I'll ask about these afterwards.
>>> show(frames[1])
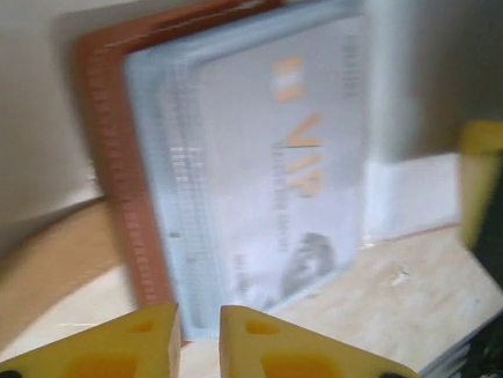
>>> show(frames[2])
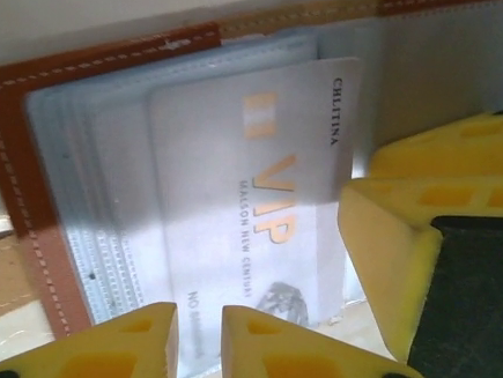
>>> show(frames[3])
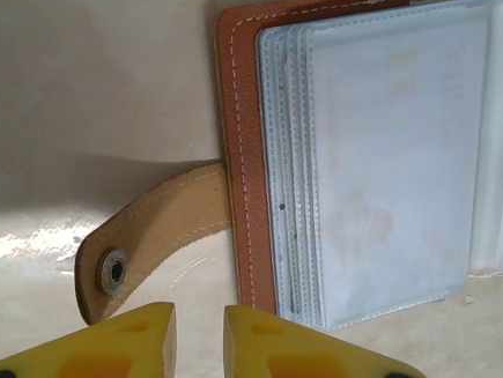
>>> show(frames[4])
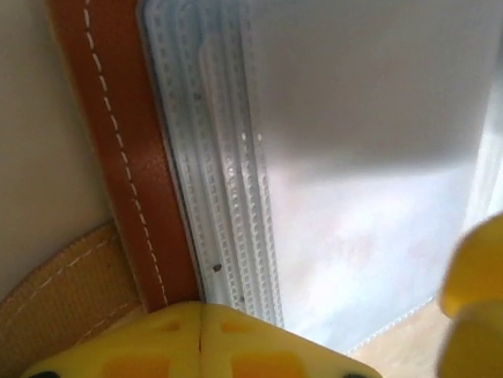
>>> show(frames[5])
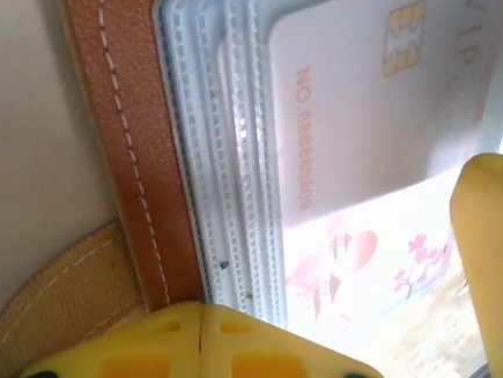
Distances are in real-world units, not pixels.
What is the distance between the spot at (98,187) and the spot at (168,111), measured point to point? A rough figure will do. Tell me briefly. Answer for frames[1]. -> ~1in
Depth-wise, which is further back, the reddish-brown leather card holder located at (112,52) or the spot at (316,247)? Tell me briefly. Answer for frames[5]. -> Looks like the spot at (316,247).
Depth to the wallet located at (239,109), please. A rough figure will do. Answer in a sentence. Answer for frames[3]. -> I'd estimate 5in.
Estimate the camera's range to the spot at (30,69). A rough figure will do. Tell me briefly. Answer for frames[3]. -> 4in, roughly.
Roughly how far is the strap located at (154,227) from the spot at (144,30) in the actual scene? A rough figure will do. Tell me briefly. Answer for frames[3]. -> Approximately 2in.
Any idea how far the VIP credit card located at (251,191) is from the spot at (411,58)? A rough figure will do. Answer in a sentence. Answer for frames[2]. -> That's roughly 2in.
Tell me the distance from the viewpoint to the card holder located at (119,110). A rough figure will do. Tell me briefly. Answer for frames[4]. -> Close to 2in.
